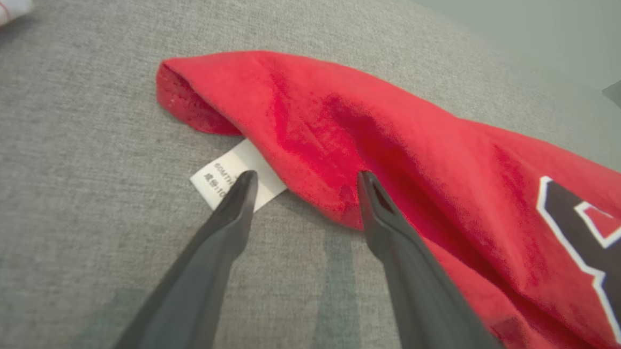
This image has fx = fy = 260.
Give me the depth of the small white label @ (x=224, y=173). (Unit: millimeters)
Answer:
Somewhere near 103 mm.
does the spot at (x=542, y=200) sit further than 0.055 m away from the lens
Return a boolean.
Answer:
true
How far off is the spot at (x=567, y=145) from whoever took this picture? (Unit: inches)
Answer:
Somewhere near 9.2 in.
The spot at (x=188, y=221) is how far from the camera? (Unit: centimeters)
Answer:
Roughly 9.4 cm.
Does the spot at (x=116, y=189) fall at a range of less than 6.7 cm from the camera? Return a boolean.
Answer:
false
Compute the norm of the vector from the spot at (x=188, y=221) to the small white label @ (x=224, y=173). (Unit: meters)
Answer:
roughly 0.023 m
